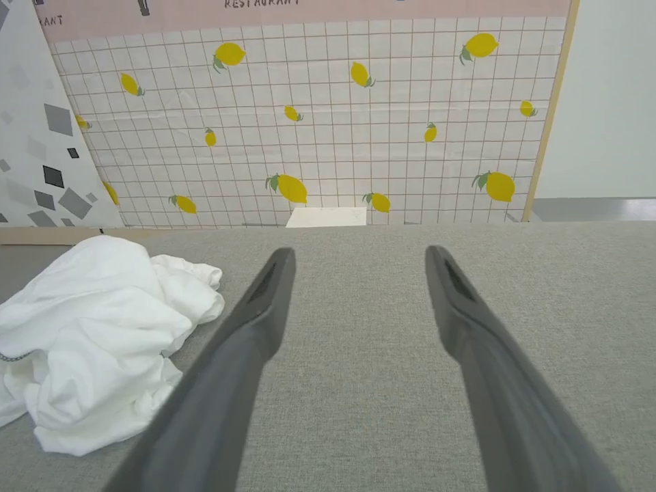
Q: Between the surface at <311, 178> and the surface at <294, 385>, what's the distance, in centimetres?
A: Close to 78.0 centimetres.
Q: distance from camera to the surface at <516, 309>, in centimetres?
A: 30.0 centimetres or so.
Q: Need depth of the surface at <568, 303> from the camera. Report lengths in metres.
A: Estimated at 0.302 metres.
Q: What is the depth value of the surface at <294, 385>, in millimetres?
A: It's about 257 millimetres away.
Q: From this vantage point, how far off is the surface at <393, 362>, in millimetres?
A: About 265 millimetres from the camera.
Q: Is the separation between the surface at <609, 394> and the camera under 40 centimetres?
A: Yes
